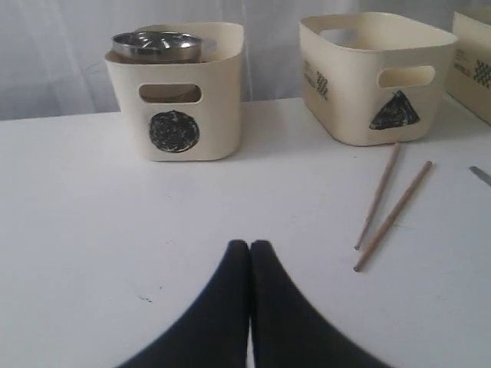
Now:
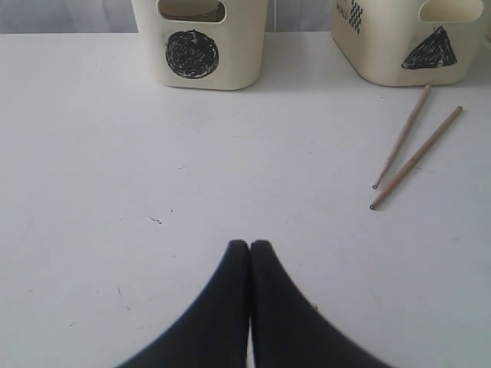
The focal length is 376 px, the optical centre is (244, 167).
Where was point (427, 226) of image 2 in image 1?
[410, 284]
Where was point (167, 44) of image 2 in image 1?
[150, 124]
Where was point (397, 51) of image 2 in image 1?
[364, 115]
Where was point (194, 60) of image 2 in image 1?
[176, 136]
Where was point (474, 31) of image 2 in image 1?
[431, 92]
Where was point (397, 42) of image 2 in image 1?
[363, 107]
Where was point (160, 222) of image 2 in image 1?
[150, 301]
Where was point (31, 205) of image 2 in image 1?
[19, 296]
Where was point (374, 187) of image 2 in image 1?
[355, 248]
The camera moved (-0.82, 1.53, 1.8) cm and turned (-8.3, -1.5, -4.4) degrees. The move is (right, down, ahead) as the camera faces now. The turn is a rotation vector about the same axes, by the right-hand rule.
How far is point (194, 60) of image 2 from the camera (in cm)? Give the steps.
In image 1: (176, 136)
Lens distortion: small
Corrected for the turn = (176, 136) rotated by (8.3, 1.5, 4.4) degrees = (189, 76)
Shift in y = 76 - 60 = 16 px
Pixels from centre = 76 - 167 = -91 px
Depth = (focal length * move down - pixels from centre * move ahead) / shift = (376 * 1.53 - (-91) * 1.8) / 16 = (575.28 - (-163.8)) / 16 = 739.08 / 16 = 46.2 cm
